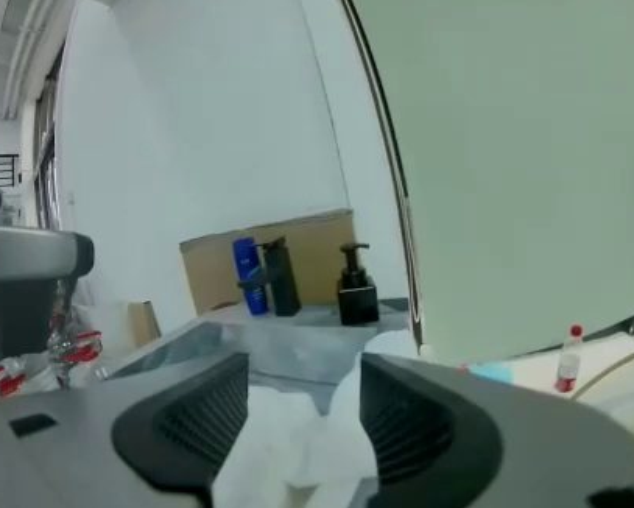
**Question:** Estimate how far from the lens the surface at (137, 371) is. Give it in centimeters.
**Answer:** Estimated at 34.7 centimeters.

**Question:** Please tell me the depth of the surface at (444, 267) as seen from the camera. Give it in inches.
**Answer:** Estimated at 23.5 inches.

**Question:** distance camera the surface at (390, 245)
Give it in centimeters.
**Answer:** 48.6 centimeters.

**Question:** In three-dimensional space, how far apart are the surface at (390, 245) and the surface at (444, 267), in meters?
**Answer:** Looks like 0.227 meters.

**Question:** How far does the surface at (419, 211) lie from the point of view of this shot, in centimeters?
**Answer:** 59.0 centimeters.

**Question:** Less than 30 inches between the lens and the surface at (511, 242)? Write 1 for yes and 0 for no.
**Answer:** 1

